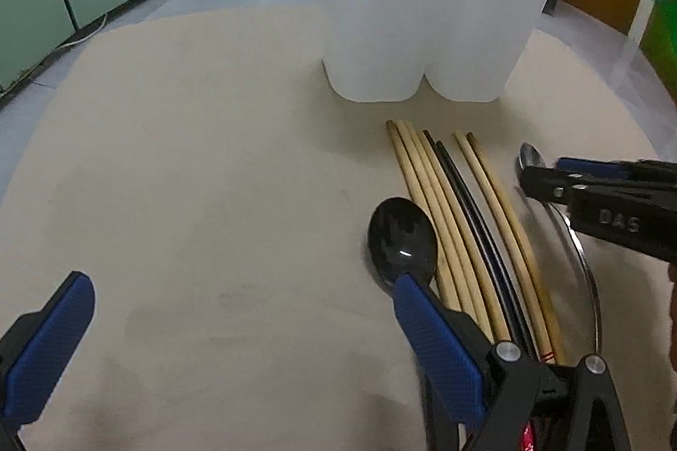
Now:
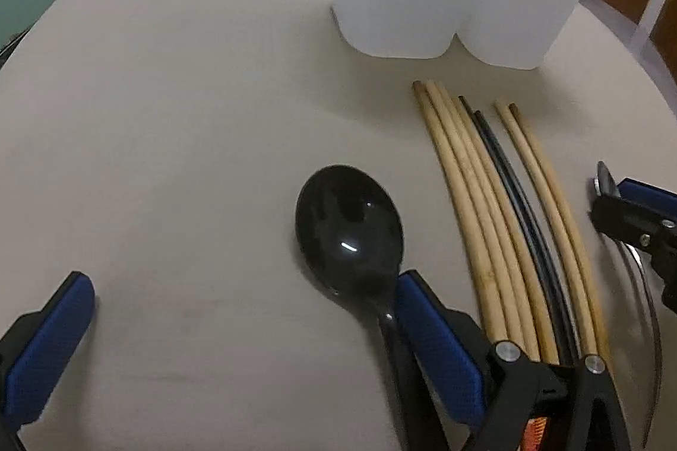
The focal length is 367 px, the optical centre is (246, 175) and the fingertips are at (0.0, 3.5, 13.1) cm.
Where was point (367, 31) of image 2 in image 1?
[351, 82]
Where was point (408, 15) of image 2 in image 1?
[383, 70]
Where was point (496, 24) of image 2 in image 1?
[455, 70]
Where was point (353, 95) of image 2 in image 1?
[338, 135]
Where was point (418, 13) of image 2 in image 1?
[391, 68]
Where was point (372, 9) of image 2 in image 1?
[355, 66]
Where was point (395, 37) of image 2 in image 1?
[374, 85]
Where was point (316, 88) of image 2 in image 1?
[308, 131]
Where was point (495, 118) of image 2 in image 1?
[454, 146]
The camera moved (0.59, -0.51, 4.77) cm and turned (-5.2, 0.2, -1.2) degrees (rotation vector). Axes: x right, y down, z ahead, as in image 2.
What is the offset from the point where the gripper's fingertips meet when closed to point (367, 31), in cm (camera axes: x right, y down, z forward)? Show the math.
Match in image 1: (351, 82)
Lens distortion: too large to triangulate
Depth ≈ 15.9 cm
Right of the camera ≈ 5.8 cm
Down from the camera ≈ -6.9 cm
From the fingertips = (right, down, depth) - fingertips = (5.8, -6.9, 15.9) - (0.0, 3.5, 13.1) = (5.8, -10.4, 2.8) cm
Would closing now pinch that exact spot? no
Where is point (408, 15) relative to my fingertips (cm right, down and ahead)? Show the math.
Match in image 1: (383, 70)
Lens distortion: too large to triangulate
Depth ≈ 13.9 cm
Right of the camera ≈ 7.2 cm
Down from the camera ≈ -7.0 cm
From the fingertips = (right, down, depth) - fingertips = (7.2, -7.0, 13.9) - (0.0, 3.5, 13.1) = (7.2, -10.5, 0.8) cm
Would closing now pinch that exact spot? no
